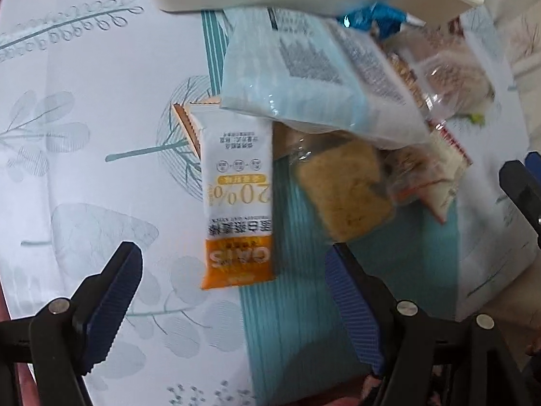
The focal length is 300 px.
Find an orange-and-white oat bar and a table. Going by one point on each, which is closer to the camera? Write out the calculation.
Orange-and-white oat bar: pixel (238, 201), depth ~ 18.0 cm
Table: pixel (63, 143), depth ~ 20.4 cm
Compare the depths: 18.0 < 20.4
Closer: orange-and-white oat bar
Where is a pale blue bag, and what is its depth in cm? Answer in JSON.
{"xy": [319, 75], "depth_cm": 14.2}
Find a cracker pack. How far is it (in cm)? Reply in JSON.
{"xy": [343, 191], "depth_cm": 19.4}
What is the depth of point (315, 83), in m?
0.137
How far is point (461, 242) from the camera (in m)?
0.237
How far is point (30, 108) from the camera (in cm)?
20.3
